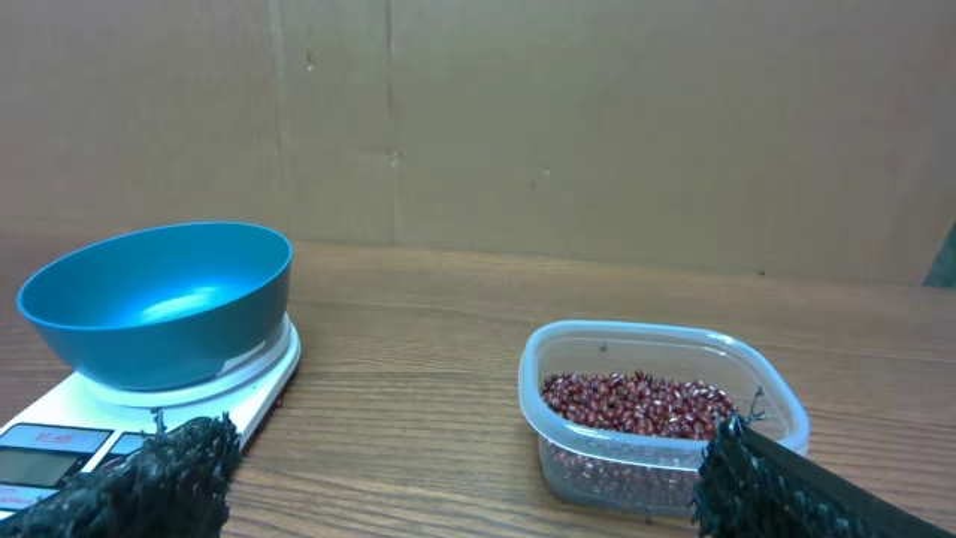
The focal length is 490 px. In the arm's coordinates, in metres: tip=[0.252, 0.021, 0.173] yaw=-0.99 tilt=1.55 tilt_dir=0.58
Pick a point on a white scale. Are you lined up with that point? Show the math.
White scale: at (84, 426)
Spot straight below the gripper: below the picture
Gap right in the picture: about -0.249 m
Gap up in the picture: about 0.161 m
Picture right, in the arm's axes = (cos(yaw), sin(yaw)) = (cos(-0.99), sin(-0.99)) = (0.549, -0.836)
Picture up, in the arm's axes = (-sin(yaw), cos(yaw)) = (0.836, 0.549)
Move = gap right * picture right + gap up * picture up = -0.249 * (0.549, -0.836) + 0.161 * (0.836, 0.549) = (-0.002, 0.297) m
New position = tip + move = (0.252, 0.021) + (-0.002, 0.297) = (0.250, 0.318) m
Length of the move = sqrt((-0.002)^2 + 0.297^2) = 0.297 m
Lined up (within 0.02 m)? 0.297 >= 0.02, so no
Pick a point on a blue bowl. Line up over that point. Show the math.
Blue bowl: at (157, 304)
Spot straight below the gripper: below the picture
Gap right in the picture: about -0.262 m
Gap up in the picture: about 0.274 m
Picture right, in the arm's axes = (cos(yaw), sin(yaw)) = (cos(-0.99), sin(-0.99)) = (0.549, -0.836)
Picture up, in the arm's axes = (-sin(yaw), cos(yaw)) = (0.836, 0.549)
Move = gap right * picture right + gap up * picture up = -0.262 * (0.549, -0.836) + 0.274 * (0.836, 0.549) = (0.085, 0.369) m
New position = tip + move = (0.252, 0.021) + (0.085, 0.369) = (0.337, 0.390) m
Length of the move = sqrt(0.085^2 + 0.369^2) = 0.379 m
Already lined up (within 0.02 m)? 0.379 >= 0.02, so no
